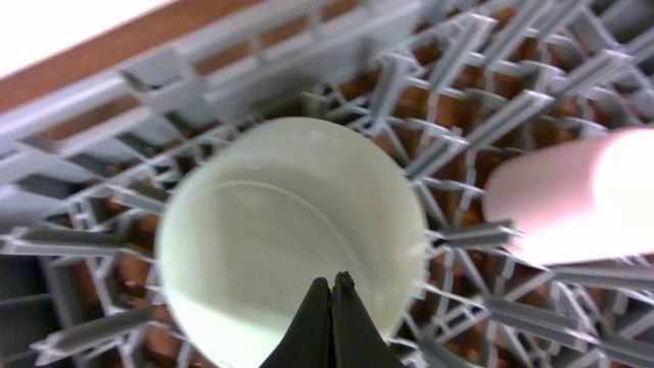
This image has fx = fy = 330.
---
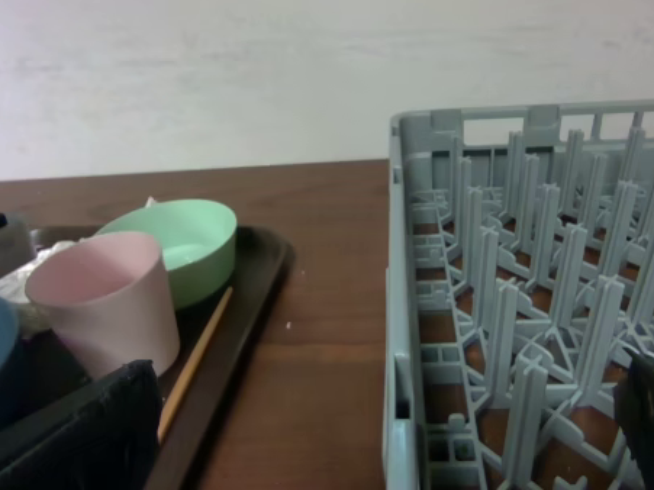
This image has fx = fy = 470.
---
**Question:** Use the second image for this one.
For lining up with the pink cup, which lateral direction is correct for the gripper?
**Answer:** Left.

